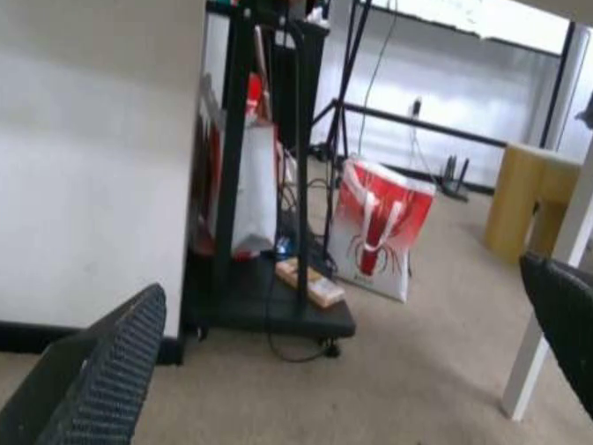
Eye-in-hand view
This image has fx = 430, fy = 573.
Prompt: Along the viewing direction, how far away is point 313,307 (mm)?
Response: That's 1059 mm.

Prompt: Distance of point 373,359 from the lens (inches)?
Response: 42.7 in from the camera.

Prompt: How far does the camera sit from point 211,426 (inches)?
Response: Around 30.9 in.

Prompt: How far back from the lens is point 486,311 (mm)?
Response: The depth is 1479 mm.

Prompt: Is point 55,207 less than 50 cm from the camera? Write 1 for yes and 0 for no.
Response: 0

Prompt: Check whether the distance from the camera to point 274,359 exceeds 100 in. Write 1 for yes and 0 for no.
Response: 0

